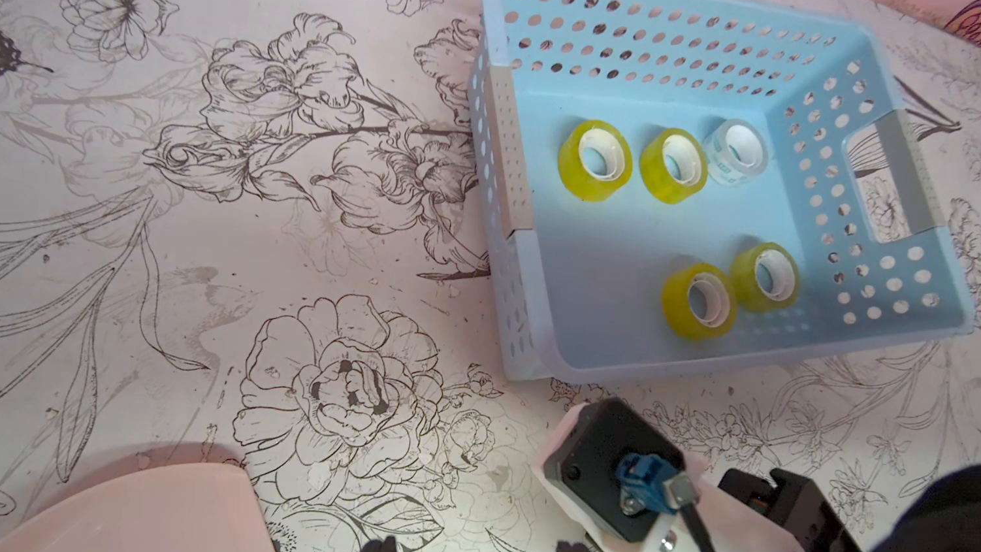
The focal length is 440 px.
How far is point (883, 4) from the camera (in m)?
0.464
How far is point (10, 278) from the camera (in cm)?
20.8
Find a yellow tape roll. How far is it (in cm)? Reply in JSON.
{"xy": [597, 138], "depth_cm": 30.2}
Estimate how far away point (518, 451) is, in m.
0.256
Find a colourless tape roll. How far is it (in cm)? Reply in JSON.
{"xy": [737, 151], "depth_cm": 35.6}
